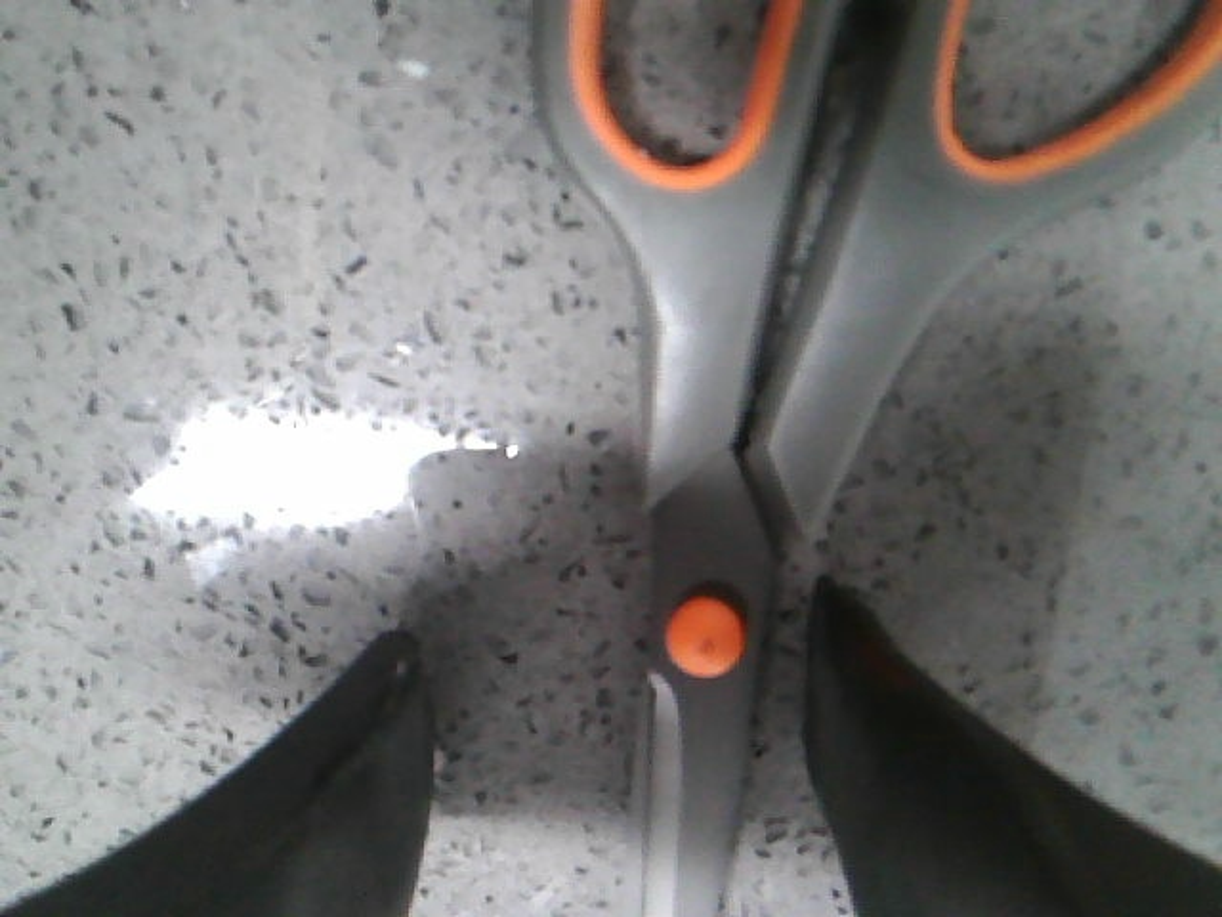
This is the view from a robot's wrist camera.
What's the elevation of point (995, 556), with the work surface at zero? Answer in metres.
roughly 0.00 m

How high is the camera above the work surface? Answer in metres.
roughly 0.12 m

